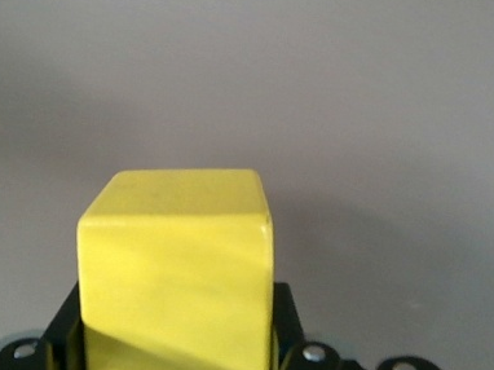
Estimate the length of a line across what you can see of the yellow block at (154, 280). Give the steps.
Actual size ≈ 5.1 cm
Opposite edges: (79, 280), (272, 280)
Apparent size = 272 − 79 = 193 px
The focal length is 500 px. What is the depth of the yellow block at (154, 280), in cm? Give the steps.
Distance = focal length × actual size / apparent size = 500 × 5.1 / 193 = 13.2 cm
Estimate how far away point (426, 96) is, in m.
0.28
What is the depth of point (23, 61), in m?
0.30
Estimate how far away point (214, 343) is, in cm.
13.5
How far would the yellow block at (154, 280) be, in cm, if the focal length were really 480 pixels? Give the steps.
Distance = focal length × actual size / apparent size = 480 × 5.1 / 193 = 12.7 cm
